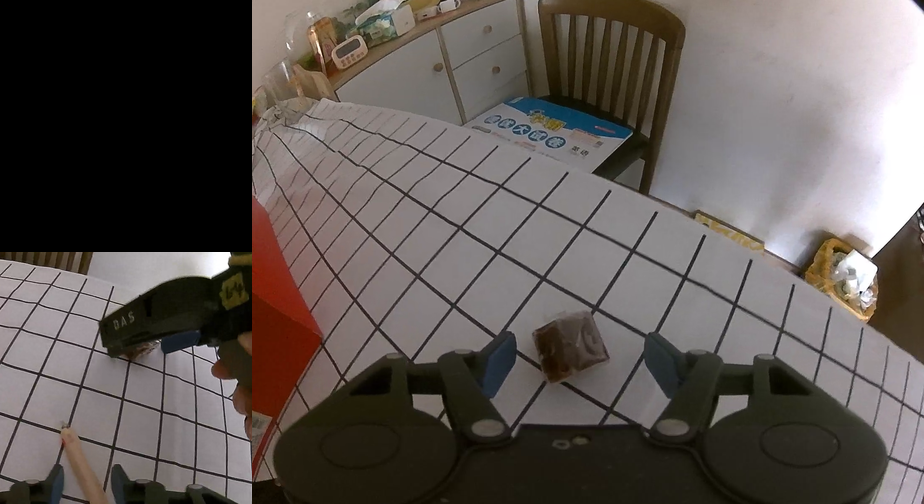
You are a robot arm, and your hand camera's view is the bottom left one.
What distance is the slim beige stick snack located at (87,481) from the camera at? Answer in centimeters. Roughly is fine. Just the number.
15
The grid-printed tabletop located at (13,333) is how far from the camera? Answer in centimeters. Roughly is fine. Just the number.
21
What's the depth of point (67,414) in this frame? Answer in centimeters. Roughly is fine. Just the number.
18
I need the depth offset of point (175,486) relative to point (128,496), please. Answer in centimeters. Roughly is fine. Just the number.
8
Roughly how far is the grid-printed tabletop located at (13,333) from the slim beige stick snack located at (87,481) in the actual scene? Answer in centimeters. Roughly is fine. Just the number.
15
